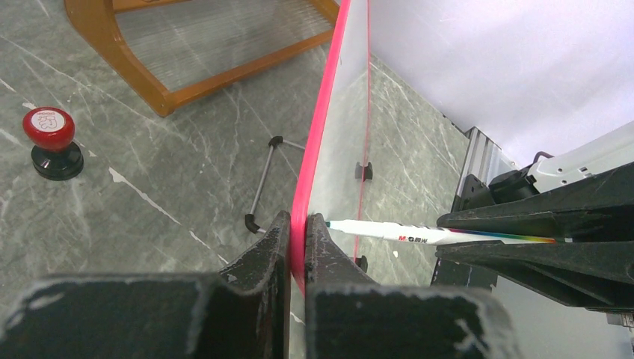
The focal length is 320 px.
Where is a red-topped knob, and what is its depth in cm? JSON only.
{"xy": [47, 123], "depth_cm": 27.9}
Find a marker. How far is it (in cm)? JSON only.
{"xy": [434, 235], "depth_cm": 16.7}
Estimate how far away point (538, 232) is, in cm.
15.9
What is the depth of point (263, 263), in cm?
8.8
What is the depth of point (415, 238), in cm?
16.8
